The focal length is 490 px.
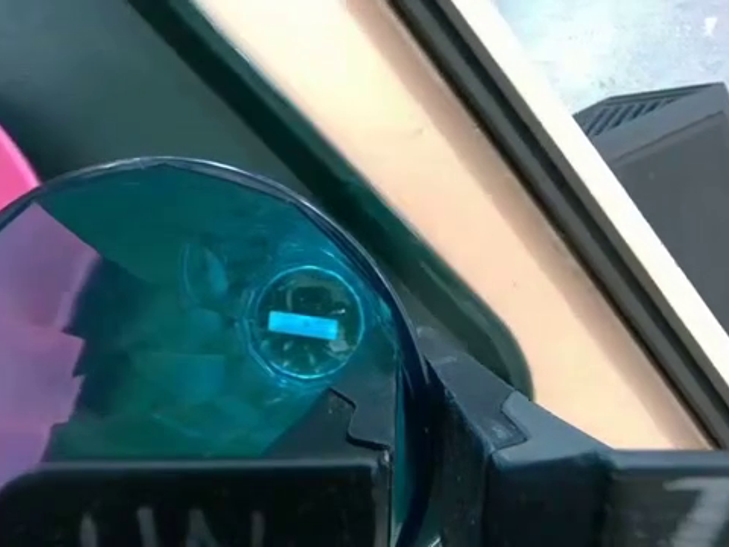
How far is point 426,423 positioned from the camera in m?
0.09

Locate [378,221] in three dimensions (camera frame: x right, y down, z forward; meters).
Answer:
(0.007, -0.025, 0.235)

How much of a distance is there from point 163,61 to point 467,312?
0.19 meters

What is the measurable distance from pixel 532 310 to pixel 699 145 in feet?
1.60

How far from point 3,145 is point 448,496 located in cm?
22.5

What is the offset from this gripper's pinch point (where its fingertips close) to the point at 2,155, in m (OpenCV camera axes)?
(-0.164, -0.068, 0.099)

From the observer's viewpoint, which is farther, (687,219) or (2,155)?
(687,219)

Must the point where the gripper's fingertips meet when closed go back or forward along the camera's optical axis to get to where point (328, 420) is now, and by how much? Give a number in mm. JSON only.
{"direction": "back", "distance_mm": 43}

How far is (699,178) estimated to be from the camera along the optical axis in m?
0.58

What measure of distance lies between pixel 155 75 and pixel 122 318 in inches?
6.68

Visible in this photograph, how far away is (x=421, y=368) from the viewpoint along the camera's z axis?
9.0 centimetres

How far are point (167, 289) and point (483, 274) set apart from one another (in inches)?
6.77

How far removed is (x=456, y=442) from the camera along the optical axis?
7.3 centimetres

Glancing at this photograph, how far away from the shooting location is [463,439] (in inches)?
2.71

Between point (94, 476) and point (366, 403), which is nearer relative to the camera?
point (94, 476)

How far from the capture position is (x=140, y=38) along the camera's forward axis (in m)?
0.24

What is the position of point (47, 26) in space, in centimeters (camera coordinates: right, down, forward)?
(-15.2, -11.9, 23.7)

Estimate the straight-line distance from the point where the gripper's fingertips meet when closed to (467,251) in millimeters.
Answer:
150

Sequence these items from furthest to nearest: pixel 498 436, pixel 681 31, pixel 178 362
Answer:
pixel 681 31 > pixel 178 362 > pixel 498 436

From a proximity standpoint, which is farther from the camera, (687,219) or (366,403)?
(687,219)

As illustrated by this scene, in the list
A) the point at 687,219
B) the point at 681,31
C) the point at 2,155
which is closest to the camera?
the point at 2,155

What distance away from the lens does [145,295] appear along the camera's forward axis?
117 mm

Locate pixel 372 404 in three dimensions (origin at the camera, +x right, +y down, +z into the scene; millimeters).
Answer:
(1, 19, 70)

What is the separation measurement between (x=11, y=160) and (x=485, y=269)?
0.22m

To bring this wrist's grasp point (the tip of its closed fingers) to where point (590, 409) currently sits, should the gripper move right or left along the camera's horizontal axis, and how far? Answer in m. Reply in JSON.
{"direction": "right", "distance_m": 0.109}

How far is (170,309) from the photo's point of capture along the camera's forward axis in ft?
0.39

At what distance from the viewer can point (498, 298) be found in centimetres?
25.3
